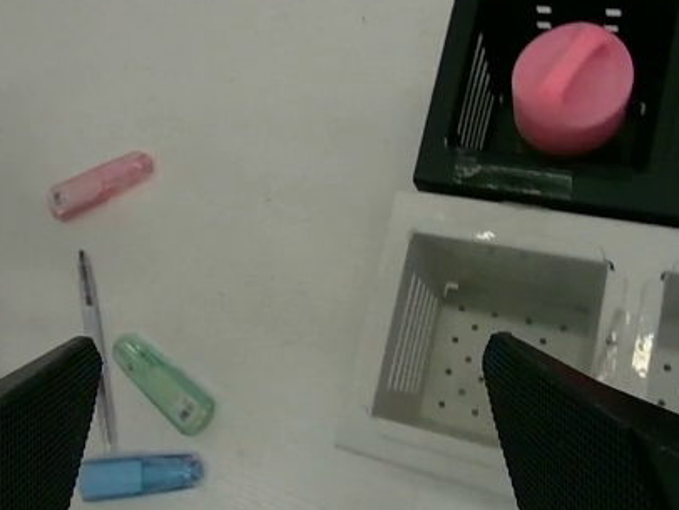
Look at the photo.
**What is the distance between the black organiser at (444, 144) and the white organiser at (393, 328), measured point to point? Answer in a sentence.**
The distance separating the black organiser at (444, 144) and the white organiser at (393, 328) is roughly 7.7 cm.

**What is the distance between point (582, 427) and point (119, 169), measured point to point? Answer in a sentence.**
The distance separating point (582, 427) and point (119, 169) is roughly 42.0 cm.

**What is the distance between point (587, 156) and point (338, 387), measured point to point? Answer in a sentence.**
The distance separating point (587, 156) and point (338, 387) is roughly 20.0 cm.

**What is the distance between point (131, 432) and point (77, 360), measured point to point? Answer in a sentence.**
The distance separating point (131, 432) and point (77, 360) is roughly 32.1 cm.

